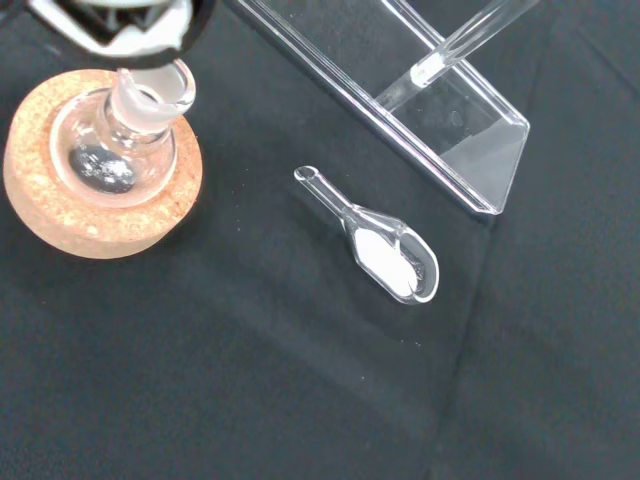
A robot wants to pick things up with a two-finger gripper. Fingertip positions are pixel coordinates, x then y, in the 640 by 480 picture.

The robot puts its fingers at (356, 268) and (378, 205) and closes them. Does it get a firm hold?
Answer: Yes

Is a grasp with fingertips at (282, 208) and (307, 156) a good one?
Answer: No

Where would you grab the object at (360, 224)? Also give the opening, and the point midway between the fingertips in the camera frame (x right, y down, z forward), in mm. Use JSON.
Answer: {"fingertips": [[352, 257], [375, 205]], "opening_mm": 39, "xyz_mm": [24, -6, 352]}

